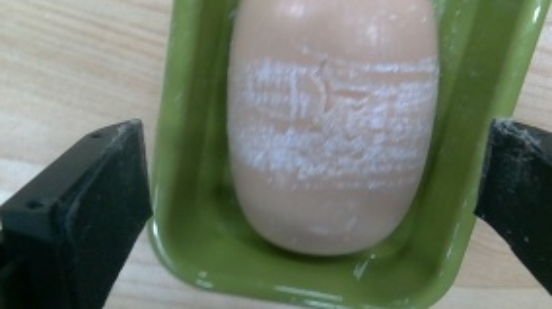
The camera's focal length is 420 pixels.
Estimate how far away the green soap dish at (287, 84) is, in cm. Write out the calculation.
Real size ≈ 9.3 cm
Edges: (166, 70), (510, 112)
Size in pixels = sqrt((510 - 166)^2 + (112 - 70)^2) = 347 px
Distance from the camera = focal length * real size / size in pixels = 420 * 9.3 / 347 = 11.3 cm
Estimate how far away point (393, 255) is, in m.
0.141
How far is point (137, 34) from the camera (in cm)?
13.8
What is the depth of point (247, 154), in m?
0.115
